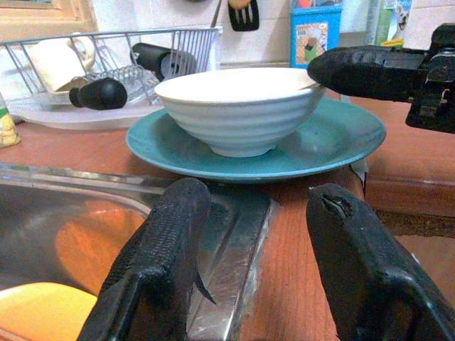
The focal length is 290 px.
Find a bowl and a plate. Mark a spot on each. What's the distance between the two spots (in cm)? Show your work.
Bowl: at (239, 110), depth ≈ 19.9 cm
Plate: at (342, 133), depth ≈ 27.8 cm
Difference in the image plane ≈ 10.3 cm
Depth difference = 27.8 − 19.9 = 7.9 cm
Straight-line distance = √(difference in the image plane² + depth difference²) = √(10.3² + 7.9²) = 13.0 cm
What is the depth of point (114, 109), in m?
0.403
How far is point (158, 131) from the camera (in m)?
0.294
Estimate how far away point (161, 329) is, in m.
0.062
